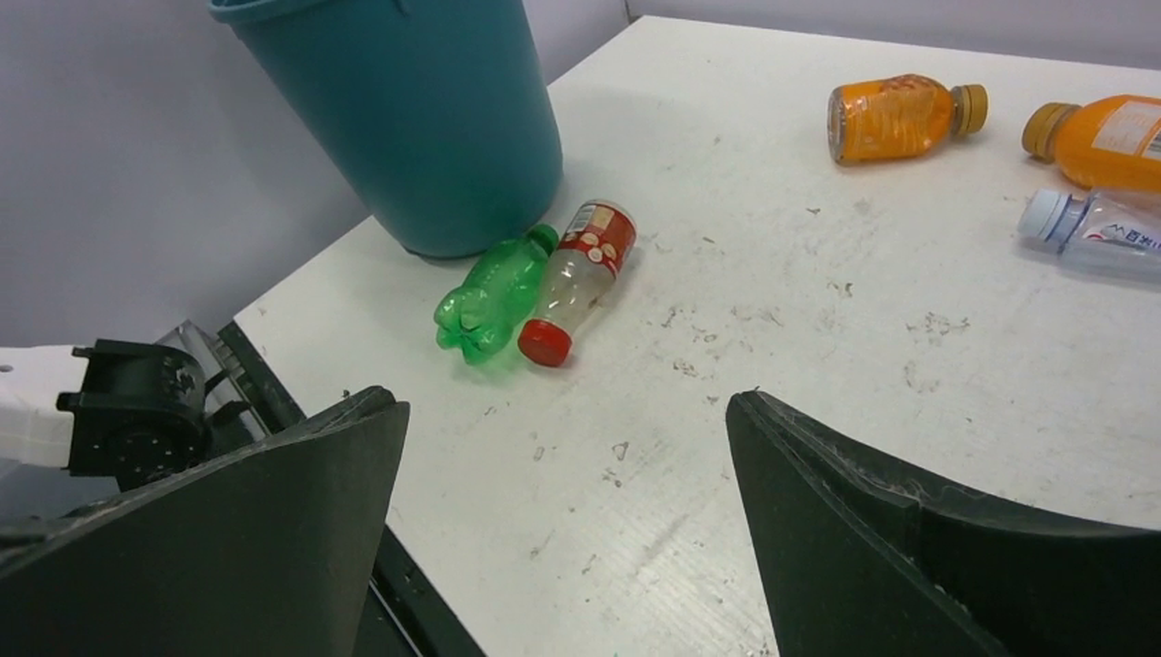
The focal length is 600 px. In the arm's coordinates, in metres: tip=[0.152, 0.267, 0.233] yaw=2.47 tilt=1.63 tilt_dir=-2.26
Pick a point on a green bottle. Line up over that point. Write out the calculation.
Green bottle: pixel (481, 311)
Going straight down, the gripper lands at: (698, 653)
Offset right in the image ≈ -0.124 m
Offset up in the image ≈ 0.233 m
Image right, in the arm's axes = (cos(yaw), sin(yaw)) = (cos(2.47), sin(2.47)) = (-0.783, 0.622)
Image up, in the arm's axes = (-sin(yaw), cos(yaw)) = (-0.622, -0.783)
Move = offset right * image right + offset up * image up = -0.124 * (-0.783, 0.622) + 0.233 * (-0.622, -0.783) = (-0.048, -0.260) m
Goal = tip + move = (0.152, 0.267) + (-0.048, -0.260) = (0.104, 0.007) m
Length of the move = sqrt((-0.048)^2 + (-0.260)^2) = 0.264 m
Lined up already (within 0.02 m)? 0.264 >= 0.02, so no
